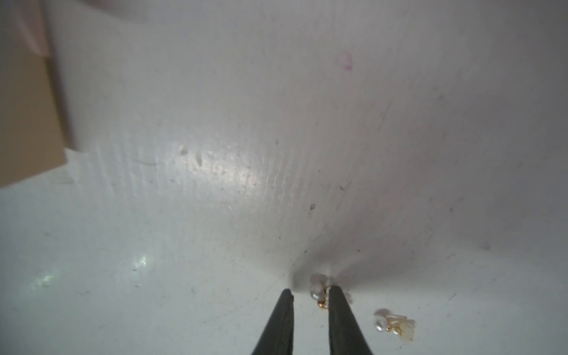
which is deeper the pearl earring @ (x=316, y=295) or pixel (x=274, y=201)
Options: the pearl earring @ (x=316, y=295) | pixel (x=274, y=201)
the pearl earring @ (x=316, y=295)
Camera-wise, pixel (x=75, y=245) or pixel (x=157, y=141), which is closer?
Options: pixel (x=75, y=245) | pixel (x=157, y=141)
pixel (x=157, y=141)
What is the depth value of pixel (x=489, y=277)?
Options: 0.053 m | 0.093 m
0.093 m
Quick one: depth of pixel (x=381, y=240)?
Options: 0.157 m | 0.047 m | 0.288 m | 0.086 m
0.086 m
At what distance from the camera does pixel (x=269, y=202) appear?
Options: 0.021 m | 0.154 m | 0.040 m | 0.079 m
0.079 m
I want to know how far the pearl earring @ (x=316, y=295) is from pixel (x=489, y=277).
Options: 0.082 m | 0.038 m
0.082 m
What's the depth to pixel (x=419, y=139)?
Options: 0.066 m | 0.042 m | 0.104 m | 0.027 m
0.066 m
